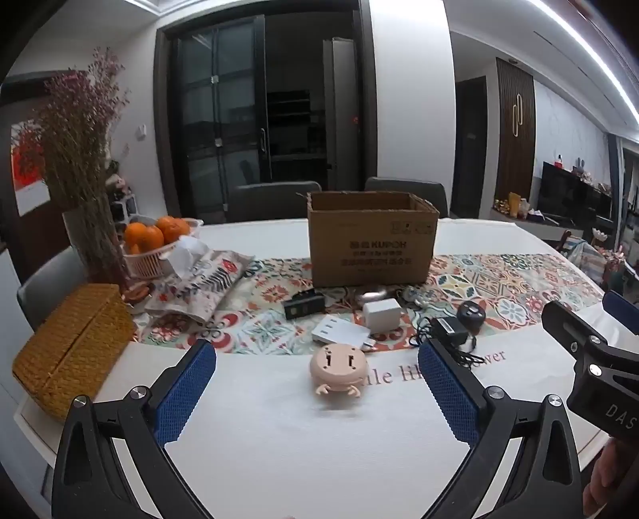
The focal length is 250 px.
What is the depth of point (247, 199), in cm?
88.0
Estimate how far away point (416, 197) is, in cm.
47.8
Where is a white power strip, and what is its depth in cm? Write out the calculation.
Location: (336, 330)
Edge pixels: (316, 326), (368, 336)
Size in pixels = √((368 − 316)² + (336 − 326)²) = 53 px
Physical size ≈ 7.6 cm
Distance from the camera = focal length × physical size / size in pixels = 250 × 7.6 / 53 = 35.8 cm
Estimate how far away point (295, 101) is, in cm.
158.1
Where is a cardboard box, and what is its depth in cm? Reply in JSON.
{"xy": [371, 236], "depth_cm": 40.4}
